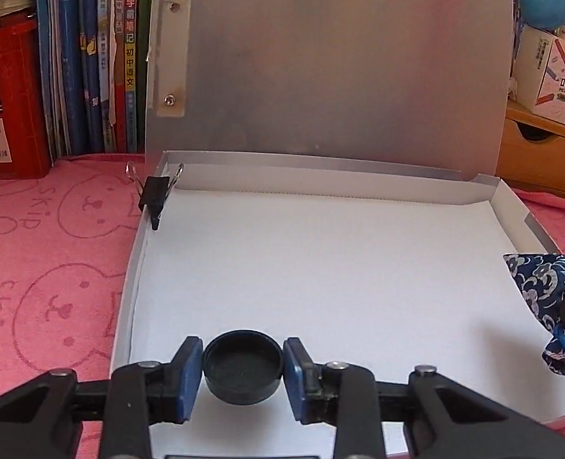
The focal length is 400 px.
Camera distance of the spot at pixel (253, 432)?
16 centimetres or so.
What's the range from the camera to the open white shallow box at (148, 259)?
Depth: 22 centimetres.
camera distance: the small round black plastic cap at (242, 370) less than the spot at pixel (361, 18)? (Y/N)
Y
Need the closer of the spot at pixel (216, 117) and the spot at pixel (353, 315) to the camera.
The spot at pixel (353, 315).
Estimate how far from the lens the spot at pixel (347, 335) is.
21 centimetres or so.
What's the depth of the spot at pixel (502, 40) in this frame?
Close to 30 centimetres.
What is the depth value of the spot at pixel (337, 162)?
Looks like 30 centimetres.
